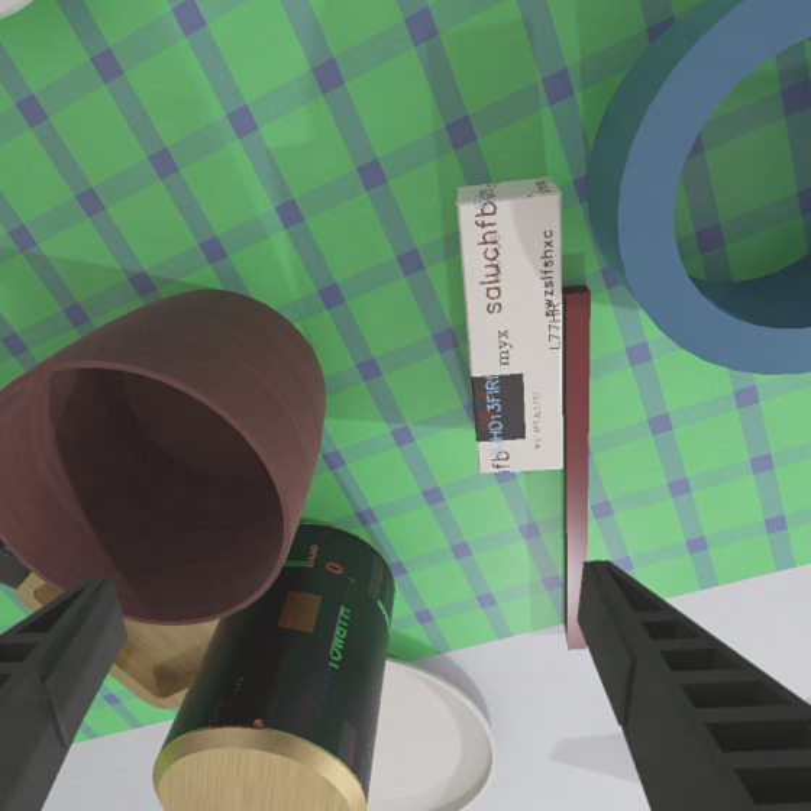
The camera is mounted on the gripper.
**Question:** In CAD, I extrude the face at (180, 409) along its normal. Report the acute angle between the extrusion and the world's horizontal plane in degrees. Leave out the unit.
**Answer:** 90

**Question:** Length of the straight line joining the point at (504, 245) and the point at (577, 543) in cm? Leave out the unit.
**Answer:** 14

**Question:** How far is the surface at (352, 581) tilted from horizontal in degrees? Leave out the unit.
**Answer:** 90

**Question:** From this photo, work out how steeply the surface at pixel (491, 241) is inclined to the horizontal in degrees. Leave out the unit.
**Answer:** 0

